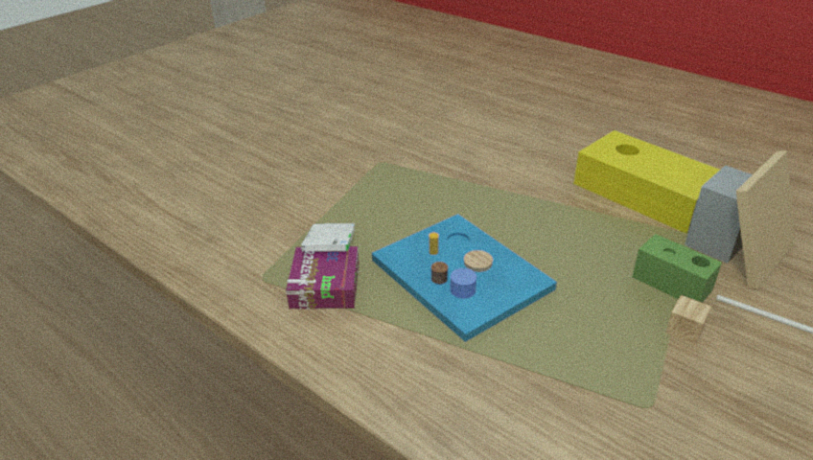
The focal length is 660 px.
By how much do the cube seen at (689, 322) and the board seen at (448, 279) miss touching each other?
14 centimeters.
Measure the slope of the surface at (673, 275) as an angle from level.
90°.
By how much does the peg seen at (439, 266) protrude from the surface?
2 centimeters.
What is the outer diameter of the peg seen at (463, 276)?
3 centimeters.
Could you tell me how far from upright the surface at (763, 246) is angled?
22°.
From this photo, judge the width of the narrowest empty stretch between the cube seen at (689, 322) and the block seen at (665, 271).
3 centimeters.
